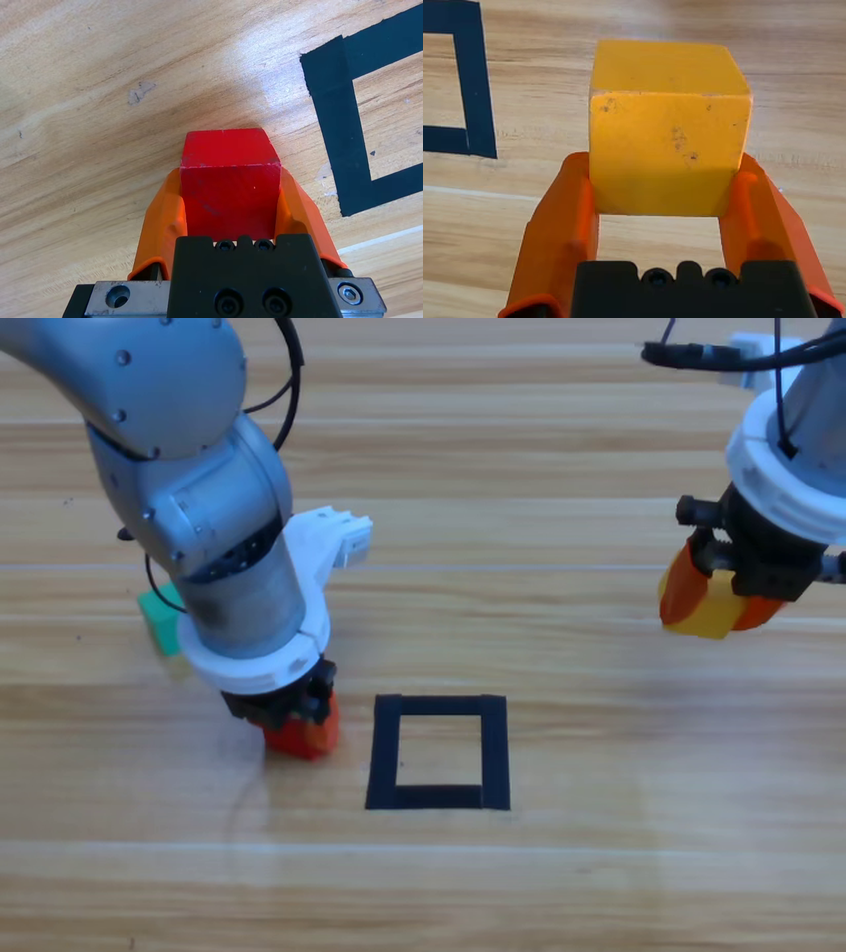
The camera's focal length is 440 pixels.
**Question:** So how far is the yellow cube at 668,129 from pixel 632,187? Report lengths in cm. Roughly is fine.
**Answer:** 2 centimeters

**Question:** For pixel 427,309 and pixel 686,291, how much farther from the camera is the first? Report lengths in cm. Roughly is fine.
**Answer:** 30 centimeters

**Question:** If you measured straight from pixel 809,270 to pixel 757,49 with a ruler, what would you get? Report lengths in cm. Roughly is fine.
**Answer:** 17 centimeters

**Question:** Pixel 757,49 and the yellow cube at 668,129: which one is nearer to the camera?
**Answer:** the yellow cube at 668,129

**Question:** how far pixel 427,309 from pixel 816,125
Report lengths in cm. Roughly is fine.
**Answer:** 34 centimeters

**Question:** pixel 816,125 further than 10 centimeters from cam
Write 1 for yes and 0 for no.
**Answer:** 1

**Question:** Out of pixel 809,270 and pixel 632,187, which is closer in?
**Answer:** pixel 809,270

